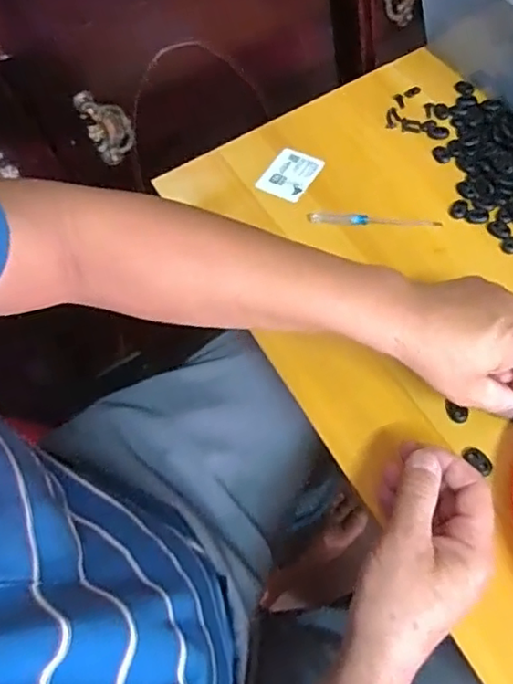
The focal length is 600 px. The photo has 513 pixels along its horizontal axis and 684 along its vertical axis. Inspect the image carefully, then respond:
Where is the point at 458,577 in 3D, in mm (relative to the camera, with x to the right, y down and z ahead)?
(117, 132, 345)

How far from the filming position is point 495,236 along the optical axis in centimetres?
51.4

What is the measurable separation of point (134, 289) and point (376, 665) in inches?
10.29

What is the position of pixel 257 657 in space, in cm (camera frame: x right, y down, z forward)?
(0.8, 25.3, 53.3)

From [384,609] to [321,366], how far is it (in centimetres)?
20.3

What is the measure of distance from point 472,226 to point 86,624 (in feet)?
1.376

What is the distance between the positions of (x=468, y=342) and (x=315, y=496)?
41.7cm

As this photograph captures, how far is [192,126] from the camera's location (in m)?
0.648

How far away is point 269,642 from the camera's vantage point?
0.540 m

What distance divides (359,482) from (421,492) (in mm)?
86

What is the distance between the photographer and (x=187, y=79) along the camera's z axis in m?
0.618

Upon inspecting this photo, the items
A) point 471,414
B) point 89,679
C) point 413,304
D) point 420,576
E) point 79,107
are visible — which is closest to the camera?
point 89,679

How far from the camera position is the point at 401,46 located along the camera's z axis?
0.656 metres

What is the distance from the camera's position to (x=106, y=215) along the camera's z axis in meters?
0.394

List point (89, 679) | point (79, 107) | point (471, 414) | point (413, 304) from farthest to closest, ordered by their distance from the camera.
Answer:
1. point (79, 107)
2. point (471, 414)
3. point (413, 304)
4. point (89, 679)

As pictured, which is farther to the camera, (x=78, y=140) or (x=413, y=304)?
(x=78, y=140)

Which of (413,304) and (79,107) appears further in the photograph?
(79,107)

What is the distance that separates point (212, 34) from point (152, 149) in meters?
0.135

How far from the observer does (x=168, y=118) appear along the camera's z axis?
0.644 metres

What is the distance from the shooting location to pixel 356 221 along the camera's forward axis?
0.550 m

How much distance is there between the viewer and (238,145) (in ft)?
2.067

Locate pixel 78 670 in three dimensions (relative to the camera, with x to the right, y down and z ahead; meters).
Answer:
(-0.073, 0.142, 0.303)
